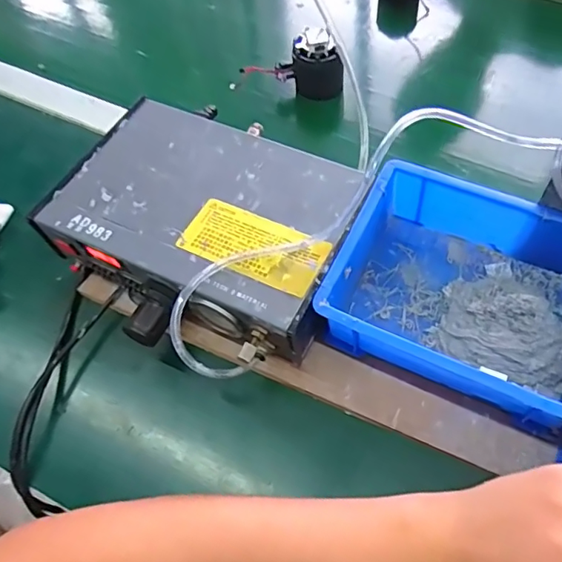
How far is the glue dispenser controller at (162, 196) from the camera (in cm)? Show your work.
Opposite edges: (29, 217), (322, 320)
True size ≈ 25.5 cm
Size in the image = √((322 - 29)² + (320 - 217)²) = 311 px
Focal length ≈ 510 px
Depth = focal length · true size / size in the image = 510 · 25.5 / 311 = 41.8 cm
